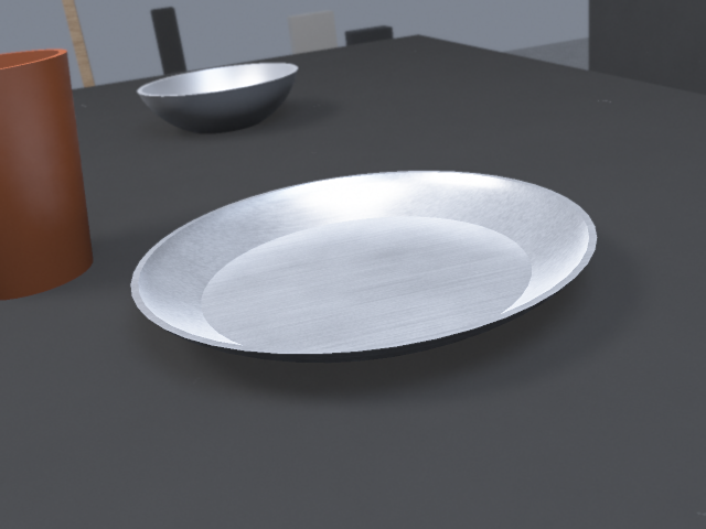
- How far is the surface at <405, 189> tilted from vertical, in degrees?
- 53°.
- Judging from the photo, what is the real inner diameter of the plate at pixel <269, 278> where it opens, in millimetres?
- 152 millimeters.
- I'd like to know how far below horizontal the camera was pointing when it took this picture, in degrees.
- 23°.
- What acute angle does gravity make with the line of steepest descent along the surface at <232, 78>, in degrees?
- 28°.
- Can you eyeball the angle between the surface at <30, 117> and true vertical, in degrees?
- 8°.
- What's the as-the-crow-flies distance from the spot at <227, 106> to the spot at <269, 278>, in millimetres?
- 257 millimeters.
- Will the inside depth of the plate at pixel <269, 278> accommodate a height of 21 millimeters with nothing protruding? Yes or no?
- No.
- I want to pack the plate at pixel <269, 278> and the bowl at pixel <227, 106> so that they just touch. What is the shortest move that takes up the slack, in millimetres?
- 187 millimeters.
